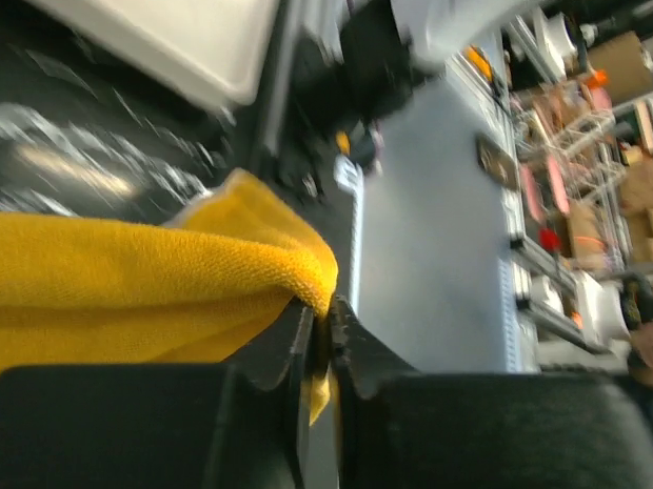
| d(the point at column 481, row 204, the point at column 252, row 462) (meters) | 0.71 |
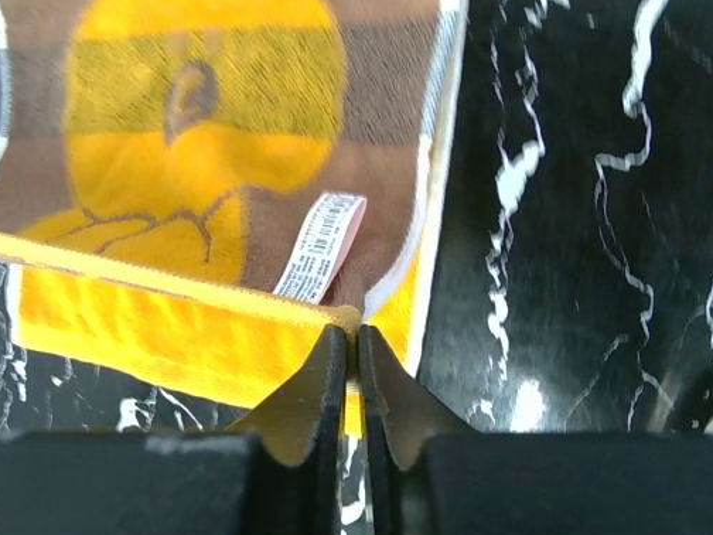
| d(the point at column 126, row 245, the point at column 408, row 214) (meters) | 0.14 |
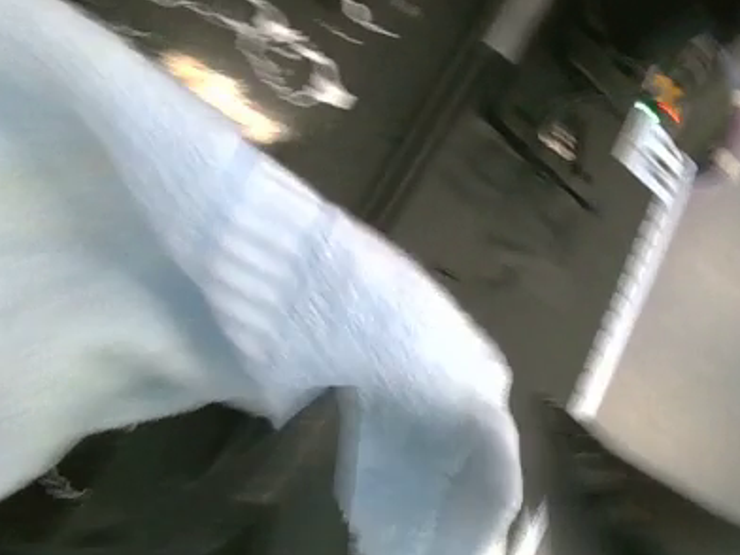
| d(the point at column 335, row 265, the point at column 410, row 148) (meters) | 0.16 |
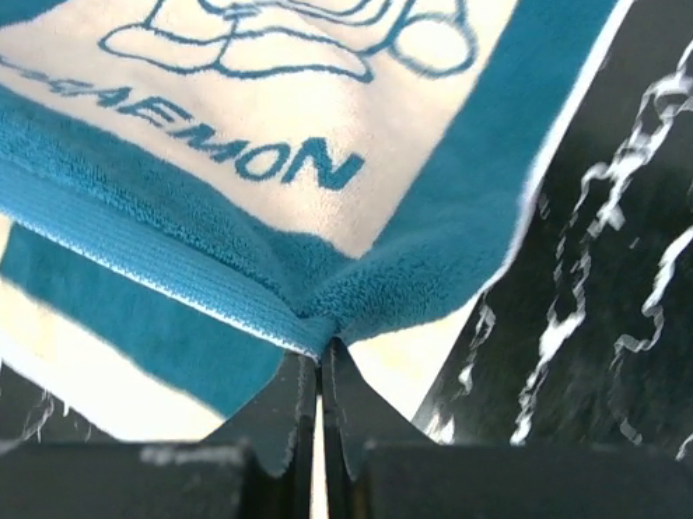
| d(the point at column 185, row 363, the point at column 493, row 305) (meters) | 0.19 |
